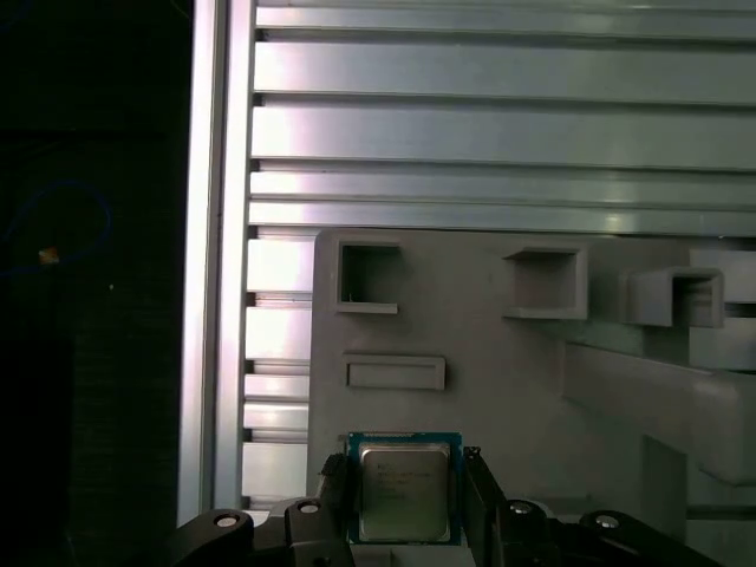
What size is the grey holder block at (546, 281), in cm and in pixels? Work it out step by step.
Actual size ≈ 3.7 cm
Opposite edges: (545, 318), (547, 246)
Apparent size = sqrt((547 - 545)^2 + (318 - 246)^2) = 72 px
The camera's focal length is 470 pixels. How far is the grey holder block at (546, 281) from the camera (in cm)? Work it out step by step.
Depth = focal length * actual size / apparent size = 470 * 3.7 / 72 = 24.2 cm
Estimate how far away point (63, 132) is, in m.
1.133
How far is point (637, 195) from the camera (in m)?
0.276
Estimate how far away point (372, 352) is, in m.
0.266
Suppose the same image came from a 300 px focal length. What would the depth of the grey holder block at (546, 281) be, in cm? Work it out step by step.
Depth = focal length * actual size / apparent size = 300 * 3.7 / 72 = 15.4 cm
